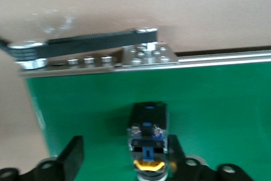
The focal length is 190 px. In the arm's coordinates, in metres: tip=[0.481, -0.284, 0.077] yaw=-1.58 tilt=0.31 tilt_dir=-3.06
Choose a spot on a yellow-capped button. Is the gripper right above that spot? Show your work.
Yellow-capped button: at (147, 134)
Going straight down, the gripper lands at: (126, 129)
Offset right in the image ≈ 0.018 m
Offset up in the image ≈ 0.015 m (measured in the arm's xy plane; from this camera angle, the point appears below the landing spot)
Image right, in the arm's axes = (cos(yaw), sin(yaw)) = (cos(-1.58), sin(-1.58)) = (-0.009, -1.000)
Image up, in the arm's axes = (-sin(yaw), cos(yaw)) = (1.000, -0.009)
Move = offset right × image right + offset up × image up = 0.018 × (-0.009, -1.000) + 0.015 × (1.000, -0.009) = (0.015, -0.018) m
Goal = tip + move = (0.481, -0.284) + (0.015, -0.018) = (0.496, -0.302) m
Length of the move = √(0.015² + (-0.018)²) = 0.023 m
Lined up (within 0.02 m)? 0.023 ≥ 0.02, so no
